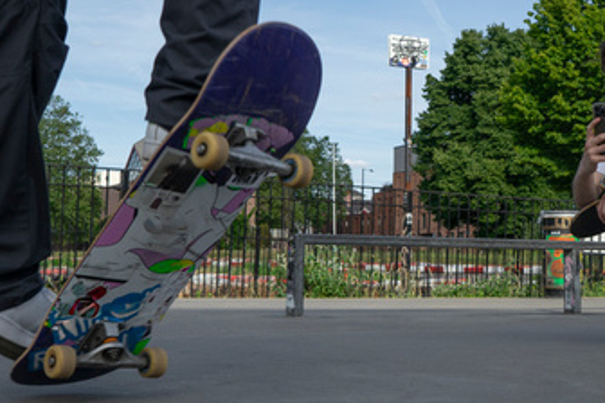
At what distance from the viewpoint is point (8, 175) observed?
94.1 inches

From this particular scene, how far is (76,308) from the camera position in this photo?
7.40ft

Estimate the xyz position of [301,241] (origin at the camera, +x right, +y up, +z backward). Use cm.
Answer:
(0, -28, -655)

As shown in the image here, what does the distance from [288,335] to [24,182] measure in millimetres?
2372

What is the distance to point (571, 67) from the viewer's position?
25185mm

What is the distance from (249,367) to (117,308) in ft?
2.98

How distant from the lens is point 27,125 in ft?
7.98

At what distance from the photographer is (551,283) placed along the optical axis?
14.1 metres

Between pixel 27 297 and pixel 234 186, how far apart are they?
0.60m

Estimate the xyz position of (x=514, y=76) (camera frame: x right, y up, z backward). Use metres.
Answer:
(5.98, 3.54, -26.47)

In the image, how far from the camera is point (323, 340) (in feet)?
13.9

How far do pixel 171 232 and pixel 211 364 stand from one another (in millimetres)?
1172

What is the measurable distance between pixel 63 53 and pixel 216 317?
3.76 metres

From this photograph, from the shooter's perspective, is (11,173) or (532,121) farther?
(532,121)

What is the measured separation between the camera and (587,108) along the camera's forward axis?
24.8 metres

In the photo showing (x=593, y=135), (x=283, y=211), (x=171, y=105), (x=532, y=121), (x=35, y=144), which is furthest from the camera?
(x=532, y=121)

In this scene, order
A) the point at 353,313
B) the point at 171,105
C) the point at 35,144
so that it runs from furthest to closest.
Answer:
the point at 353,313
the point at 35,144
the point at 171,105

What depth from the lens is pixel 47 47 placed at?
8.26ft

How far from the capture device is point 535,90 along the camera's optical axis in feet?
85.7

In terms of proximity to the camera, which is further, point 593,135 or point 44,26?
point 593,135

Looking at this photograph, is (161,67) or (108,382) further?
(108,382)

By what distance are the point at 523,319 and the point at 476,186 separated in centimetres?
3436

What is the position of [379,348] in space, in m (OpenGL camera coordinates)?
(0.31, -0.59, -3.83)
